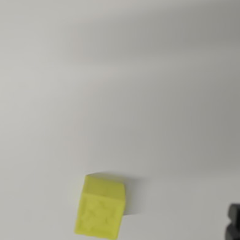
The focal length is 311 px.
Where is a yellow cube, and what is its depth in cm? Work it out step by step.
Location: (101, 208)
Endpoints: (95, 236), (107, 179)
Size in pixels = √((107 - 95)² + (236 - 179)²) = 58 px
Physical size ≈ 7.4 cm
Depth = focal length × physical size / size in pixels = 311 × 7.4 / 58 = 39.7 cm
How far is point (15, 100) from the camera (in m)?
0.397
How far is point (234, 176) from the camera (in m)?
0.421
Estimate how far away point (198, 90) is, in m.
0.392
